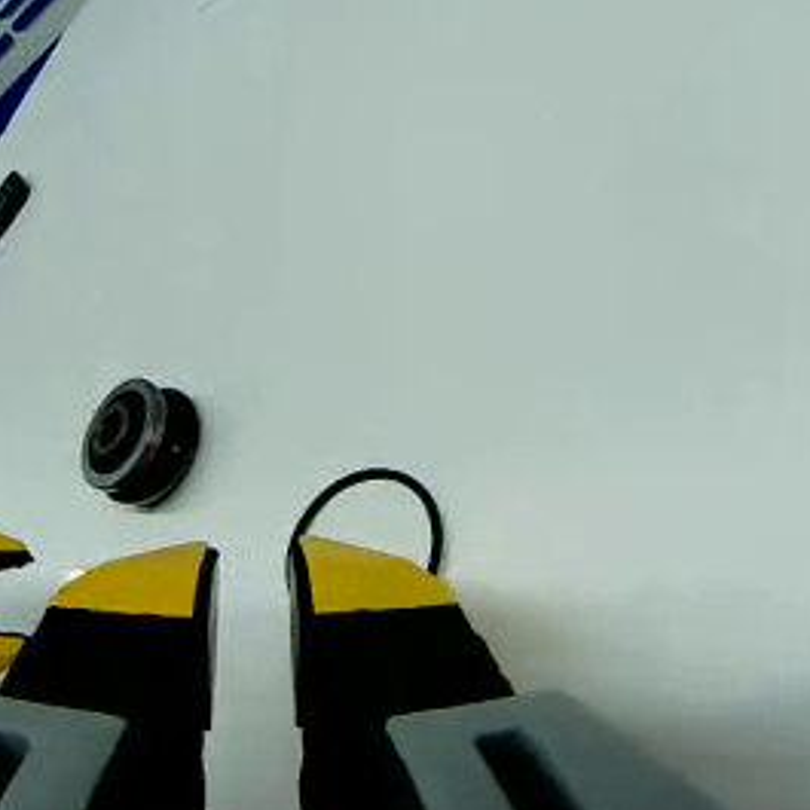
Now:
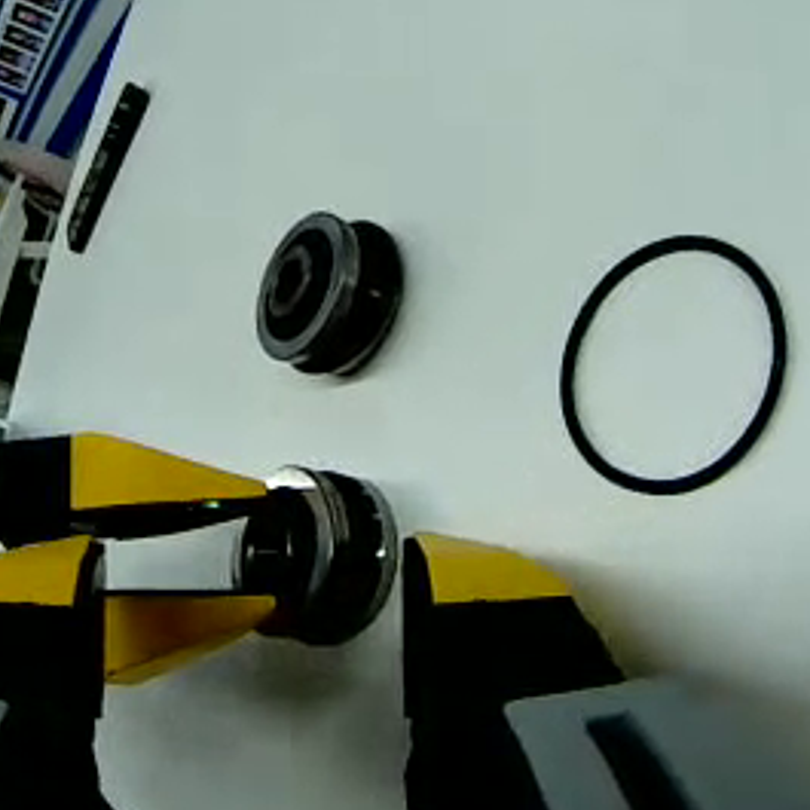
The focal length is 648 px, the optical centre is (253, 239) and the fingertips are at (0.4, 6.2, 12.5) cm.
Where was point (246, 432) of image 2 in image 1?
[59, 519]
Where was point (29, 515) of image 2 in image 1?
out of view
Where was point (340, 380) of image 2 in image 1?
[142, 510]
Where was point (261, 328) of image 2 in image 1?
[84, 460]
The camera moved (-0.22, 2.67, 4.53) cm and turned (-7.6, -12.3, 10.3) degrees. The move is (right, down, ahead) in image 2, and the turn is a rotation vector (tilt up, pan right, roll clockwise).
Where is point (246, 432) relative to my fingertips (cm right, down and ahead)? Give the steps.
Match in image 1: (59, 519)
Lens distortion: too large to triangulate
Depth ≈ 20.5 cm
Right of the camera ≈ -0.3 cm
Down from the camera ≈ 6.3 cm
Offset = (right, down, depth) - fingertips = (-0.3, 6.3, 20.5) - (0.4, 6.2, 12.5) = (-0.7, 0.1, 8.0) cm
Between the fingers? no
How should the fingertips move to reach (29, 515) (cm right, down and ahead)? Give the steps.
Match in image 1: out of view, so can't triangulate
Depth ≈ 13.8 cm
Right of the camera ≈ -5.4 cm
Down from the camera ≈ 6.6 cm
Offset = (right, down, depth) - fingertips = (-5.4, 6.6, 13.8) - (0.4, 6.2, 12.5) = (-5.8, 0.4, 1.3) cm
Between the fingers? no
